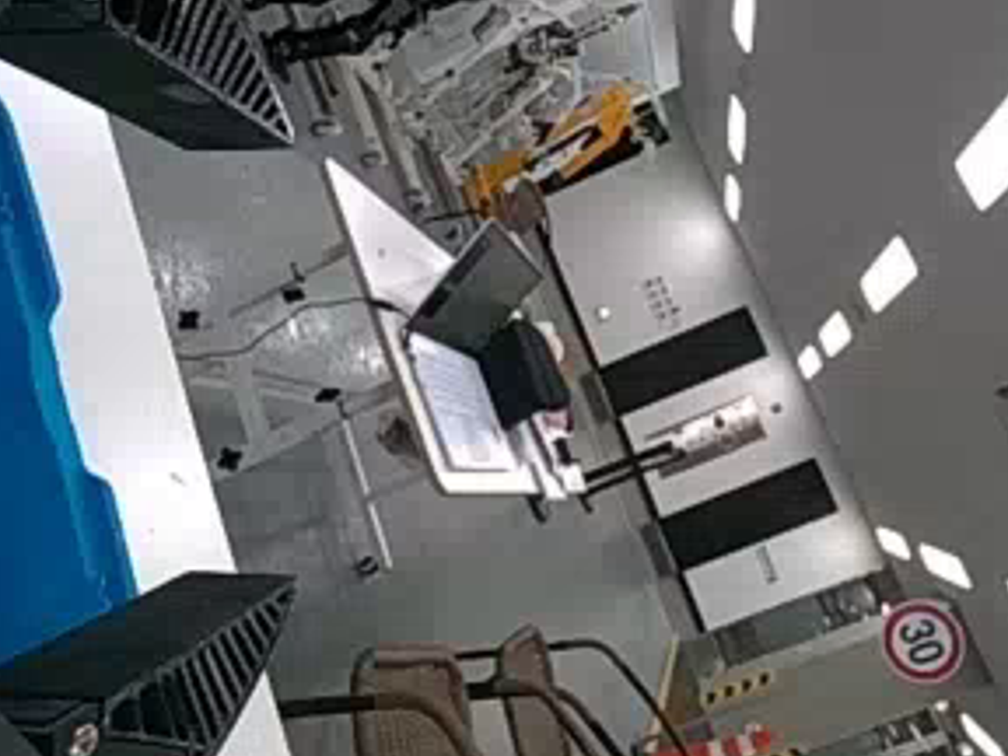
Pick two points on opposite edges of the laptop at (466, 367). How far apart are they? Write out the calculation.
True span ≈ 39.2 cm
Edges: (453, 468), (485, 226)
Span in pixels = sqrt((485 - 453)^2 + (468 - 226)^2) = 244 px
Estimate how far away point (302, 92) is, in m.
3.475
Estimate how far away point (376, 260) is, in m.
1.275
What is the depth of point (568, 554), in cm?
507.3
